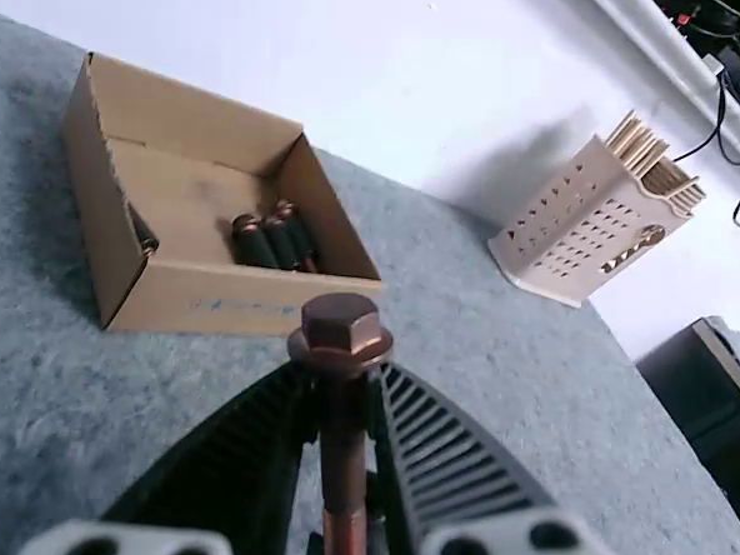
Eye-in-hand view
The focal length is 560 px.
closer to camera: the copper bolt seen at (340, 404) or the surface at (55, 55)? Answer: the copper bolt seen at (340, 404)
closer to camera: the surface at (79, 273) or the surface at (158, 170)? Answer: the surface at (79, 273)
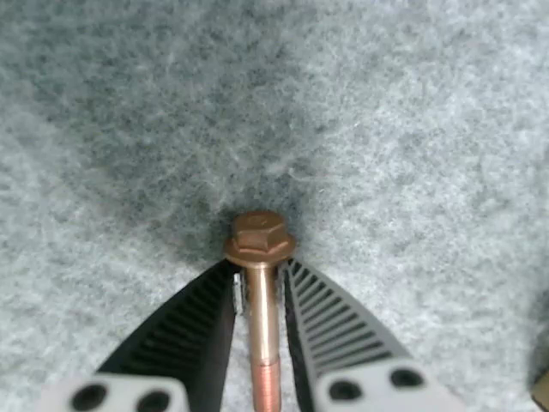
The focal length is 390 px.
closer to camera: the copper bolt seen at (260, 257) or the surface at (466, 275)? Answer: the copper bolt seen at (260, 257)
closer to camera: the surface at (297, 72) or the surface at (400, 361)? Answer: the surface at (400, 361)
